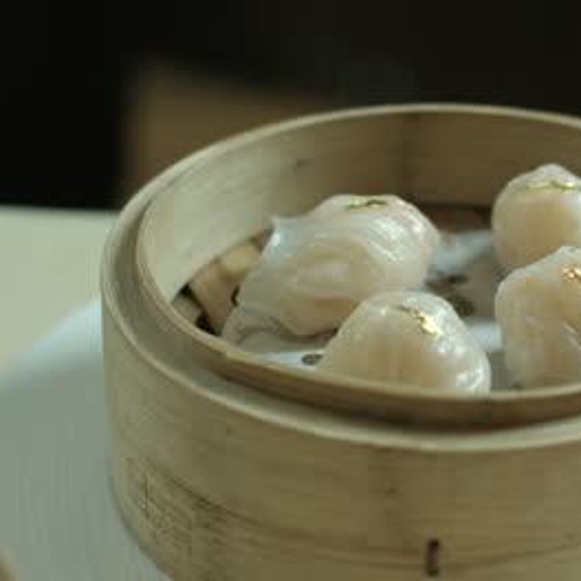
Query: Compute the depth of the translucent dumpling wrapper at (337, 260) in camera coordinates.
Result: Depth: 0.488 m.
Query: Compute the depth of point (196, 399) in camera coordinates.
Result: Depth: 0.413 m.
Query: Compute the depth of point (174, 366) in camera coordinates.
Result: Depth: 0.424 m.
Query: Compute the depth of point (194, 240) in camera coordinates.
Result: Depth: 0.506 m.
